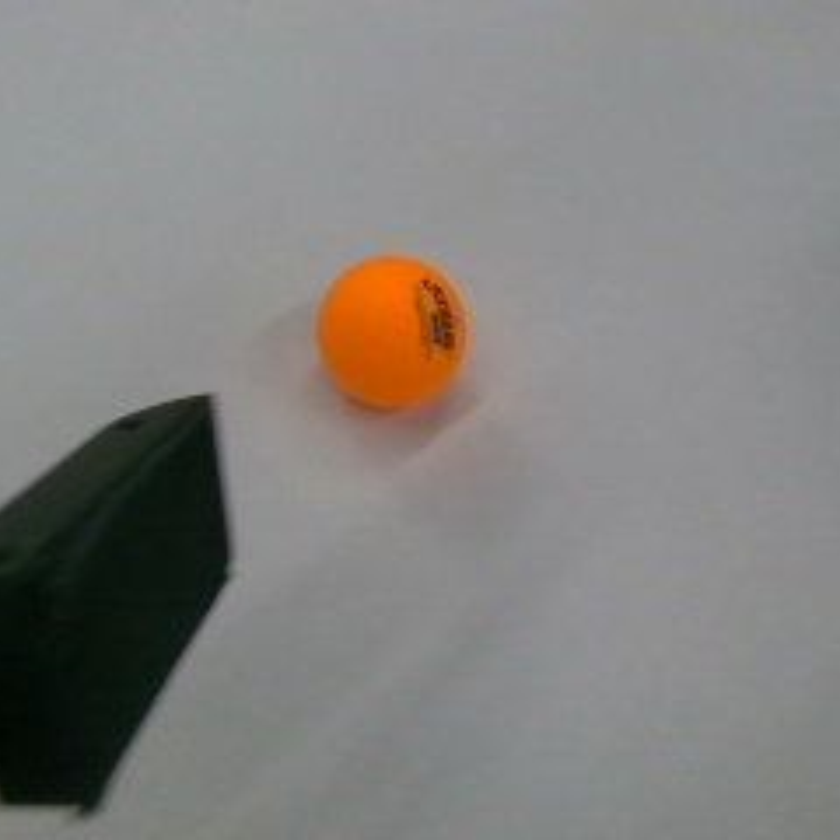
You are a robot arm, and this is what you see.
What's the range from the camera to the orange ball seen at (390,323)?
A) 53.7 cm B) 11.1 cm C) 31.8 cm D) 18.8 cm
D
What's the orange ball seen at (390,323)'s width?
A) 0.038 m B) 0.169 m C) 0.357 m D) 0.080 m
A
